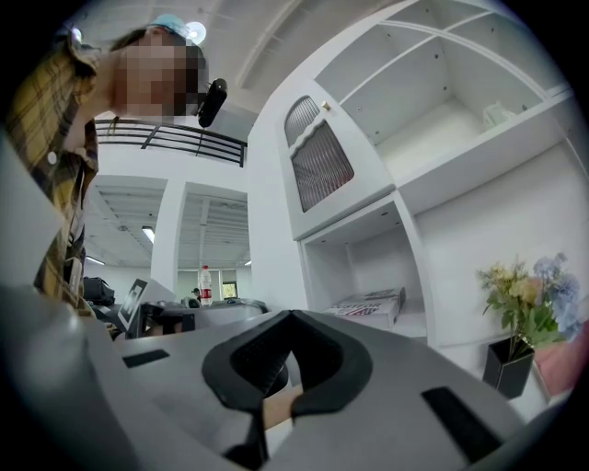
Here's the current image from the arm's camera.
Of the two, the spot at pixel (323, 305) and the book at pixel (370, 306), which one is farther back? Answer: The spot at pixel (323, 305) is the more distant one.
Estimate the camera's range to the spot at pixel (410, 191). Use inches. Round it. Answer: 9 in from the camera.
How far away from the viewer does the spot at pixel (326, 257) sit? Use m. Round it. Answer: I'd say 0.46 m.
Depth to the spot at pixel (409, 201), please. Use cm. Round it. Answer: 26 cm.
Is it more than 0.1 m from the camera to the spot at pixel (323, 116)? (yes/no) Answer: yes
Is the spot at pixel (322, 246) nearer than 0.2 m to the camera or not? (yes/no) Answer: no
